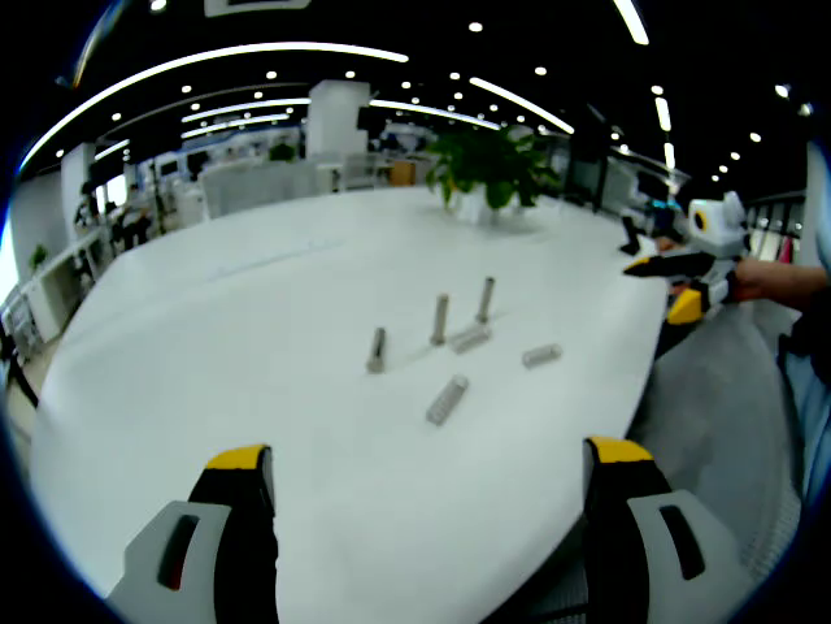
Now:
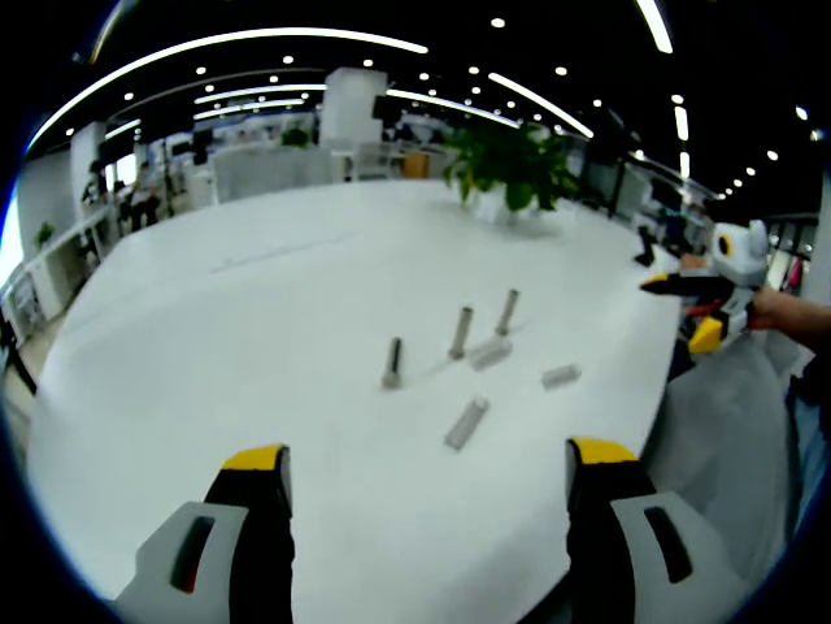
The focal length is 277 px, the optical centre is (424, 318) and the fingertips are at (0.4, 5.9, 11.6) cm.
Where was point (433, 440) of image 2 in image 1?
[414, 417]
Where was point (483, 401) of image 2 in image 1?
[463, 380]
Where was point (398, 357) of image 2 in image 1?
[382, 344]
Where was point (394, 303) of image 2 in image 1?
[376, 302]
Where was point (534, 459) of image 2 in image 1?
[516, 434]
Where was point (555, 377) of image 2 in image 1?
[535, 357]
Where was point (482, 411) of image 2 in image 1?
[462, 389]
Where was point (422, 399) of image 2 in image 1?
[404, 382]
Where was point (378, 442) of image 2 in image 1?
[362, 422]
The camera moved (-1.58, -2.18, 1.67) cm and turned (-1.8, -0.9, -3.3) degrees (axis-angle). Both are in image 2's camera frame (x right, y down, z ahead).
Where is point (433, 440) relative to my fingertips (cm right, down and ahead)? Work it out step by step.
Same point in image 1: (414, 417)
Lens distortion: too large to triangulate
Depth by eye ≈ 20.6 cm
Right of the camera ≈ 0.7 cm
Down from the camera ≈ 9.7 cm
Offset = (right, down, depth) − fingertips = (0.7, 9.7, 20.6) − (0.4, 5.9, 11.6) = (0.3, 3.8, 9.0) cm
Between the fingers? no
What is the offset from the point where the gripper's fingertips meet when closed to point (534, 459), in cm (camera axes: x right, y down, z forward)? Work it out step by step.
Same point in image 1: (516, 434)
Lens distortion: too large to triangulate
Depth by eye ≈ 19.6 cm
Right of the camera ≈ 9.1 cm
Down from the camera ≈ 11.7 cm
Offset = (right, down, depth) − fingertips = (9.1, 11.7, 19.6) − (0.4, 5.9, 11.6) = (8.7, 5.8, 8.0) cm
Between the fingers? no
